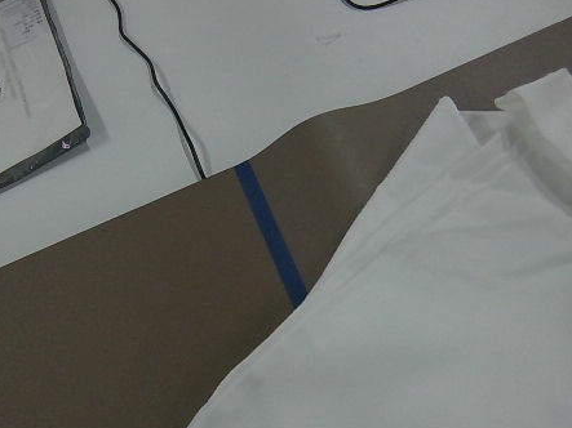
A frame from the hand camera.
I want to know how far the surface at (x=306, y=410) is from the camera. Answer in meters.
Answer:
0.281 meters
For the log: distance between the surface at (x=523, y=142) and the surface at (x=57, y=62)? Answer in meters.
Answer:
0.464 meters
Would you say the surface at (x=57, y=62) sits under 0.25 meters away from the camera? True or false?
Answer:
false
camera-to-surface at (x=176, y=183) minus camera-to-surface at (x=511, y=291)? Answer in meters.
Answer:
0.210 meters
Can you tell if the surface at (x=523, y=142) is more than 0.14 meters away from the camera? True or false?
Answer:
true
